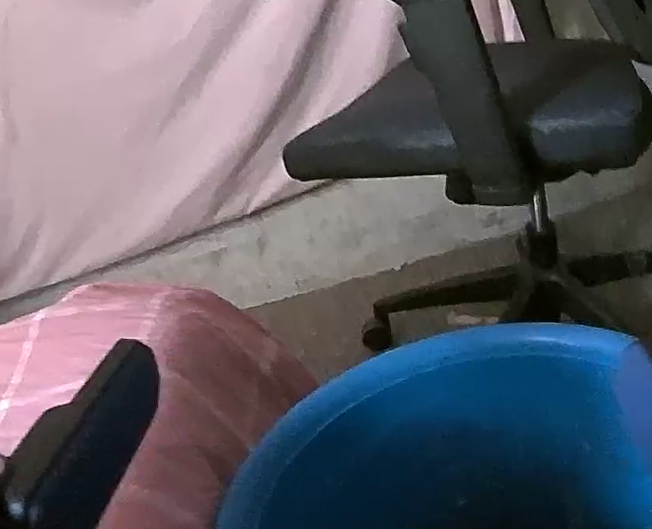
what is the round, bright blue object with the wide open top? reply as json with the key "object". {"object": "plastic tub"}
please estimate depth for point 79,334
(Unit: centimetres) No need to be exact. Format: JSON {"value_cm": 39}
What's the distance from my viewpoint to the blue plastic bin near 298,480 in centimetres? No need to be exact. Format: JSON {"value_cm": 30}
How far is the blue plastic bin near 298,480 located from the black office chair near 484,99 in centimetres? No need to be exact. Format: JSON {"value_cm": 35}
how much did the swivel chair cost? i can't tell what the chair cost from a photo.
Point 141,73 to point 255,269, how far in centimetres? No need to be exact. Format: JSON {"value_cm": 50}
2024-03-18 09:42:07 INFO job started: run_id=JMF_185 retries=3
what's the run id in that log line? the run id is JMF_185.
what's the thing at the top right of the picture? it's a black office chair.
